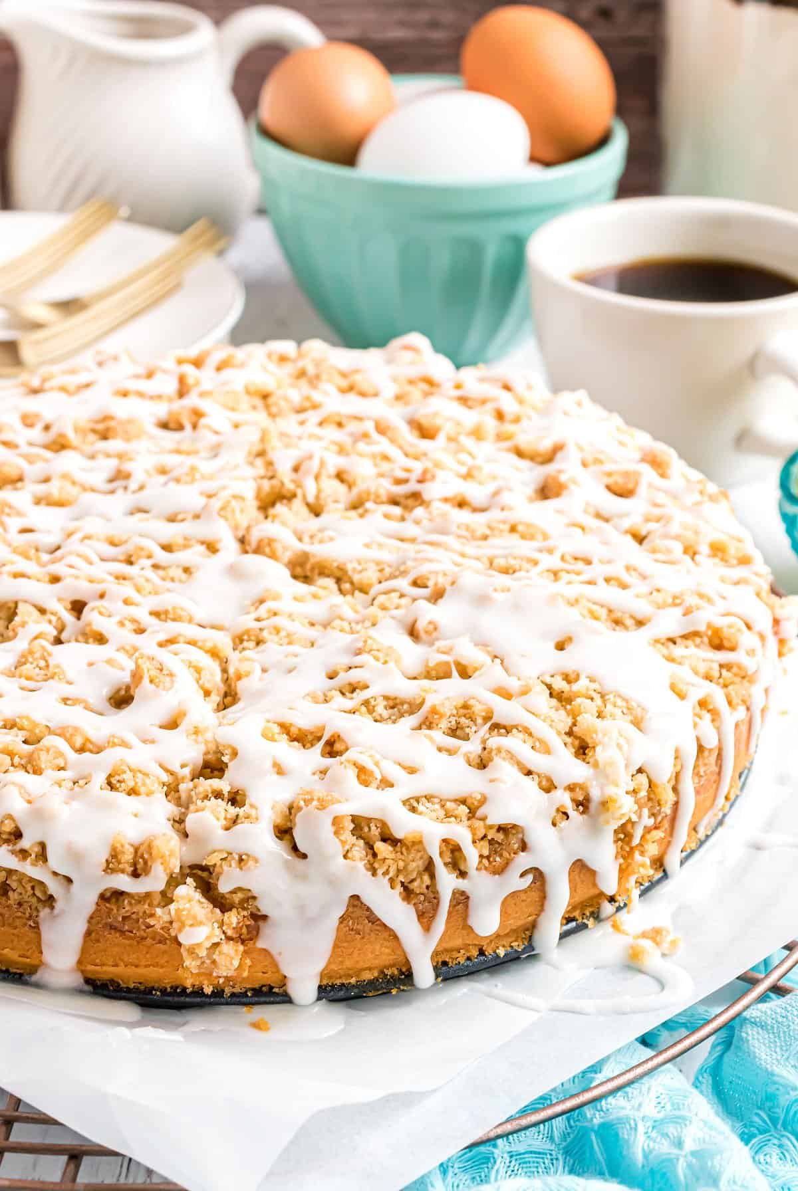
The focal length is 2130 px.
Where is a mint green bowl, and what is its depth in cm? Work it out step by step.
Location: (423, 243)
Endpoints: (284, 243), (612, 197)
Size in pixels = √((612 - 284)² + (243 - 197)²) = 331 px
Real size ≈ 10.5 cm
Distance = focal length × real size / size in pixels = 2130 × 10.5 / 331 = 67.6 cm
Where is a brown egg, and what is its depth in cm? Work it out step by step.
Location: (325, 100)
Endpoints: (261, 121), (390, 79)
Size in pixels = √((390 - 261)² + (121 - 79)²) = 136 px
Real size ≈ 4.3 cm
Distance = focal length × real size / size in pixels = 2130 × 4.3 / 136 = 67.3 cm
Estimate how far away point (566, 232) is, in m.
0.638
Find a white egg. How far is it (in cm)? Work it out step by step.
Location: (448, 139)
Endpoints: (360, 147), (528, 133)
Size in pixels = √((528 - 360)² + (147 - 133)²) = 169 px
Real size ≈ 5.2 cm
Distance = focal length × real size / size in pixels = 2130 × 5.2 / 169 = 65.5 cm
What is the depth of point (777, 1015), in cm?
49.3
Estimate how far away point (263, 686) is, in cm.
48.6
